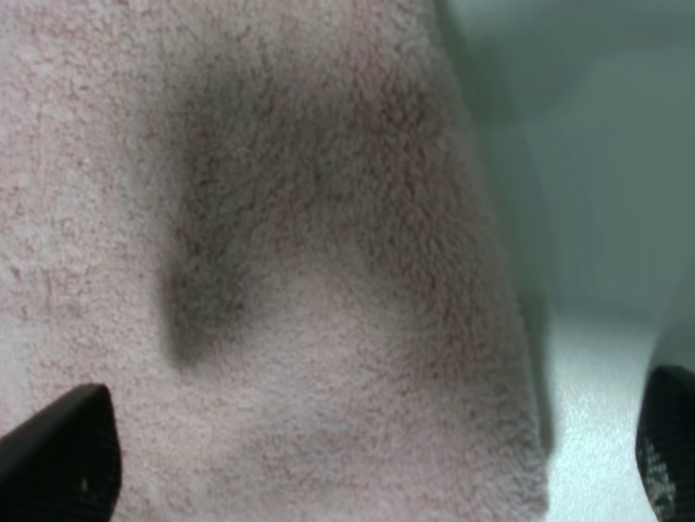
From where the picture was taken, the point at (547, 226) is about 11.2 centimeters away.
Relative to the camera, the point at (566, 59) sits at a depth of 10.4 centimeters.
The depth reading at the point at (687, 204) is 10.3 centimeters.
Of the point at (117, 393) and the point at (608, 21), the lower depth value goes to the point at (608, 21).
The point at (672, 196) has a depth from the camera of 10.4 centimeters.
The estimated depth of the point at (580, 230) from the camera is 11.1 centimeters.
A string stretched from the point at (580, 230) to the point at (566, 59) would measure 2.8 centimeters.
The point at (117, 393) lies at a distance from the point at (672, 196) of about 11.9 centimeters.
